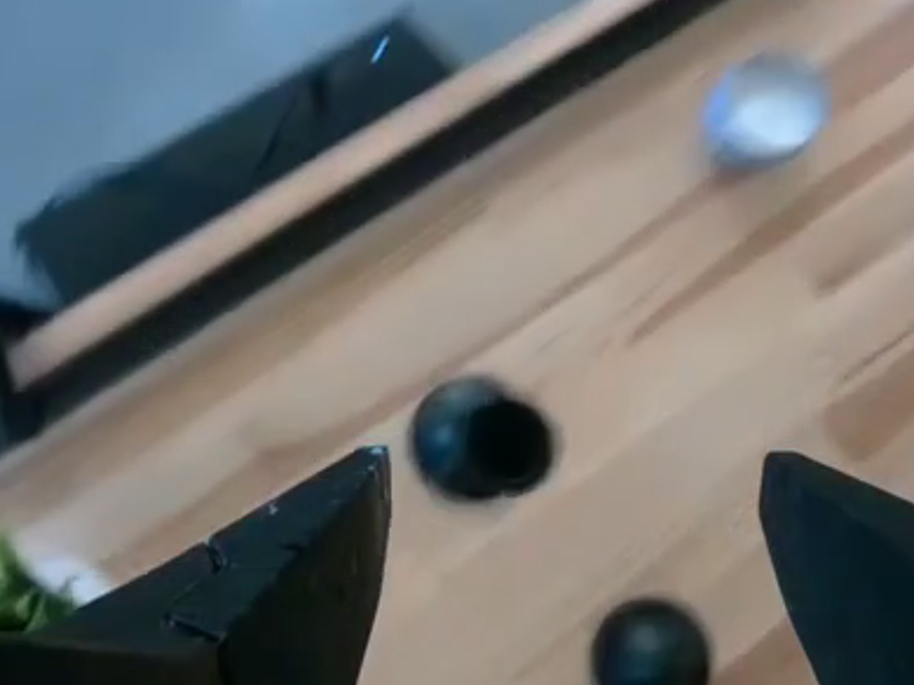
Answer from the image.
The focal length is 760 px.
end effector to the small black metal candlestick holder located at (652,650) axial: 235 mm.
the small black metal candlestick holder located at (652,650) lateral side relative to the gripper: Right.
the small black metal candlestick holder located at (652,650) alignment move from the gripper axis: Right 67 mm, down 229 mm.
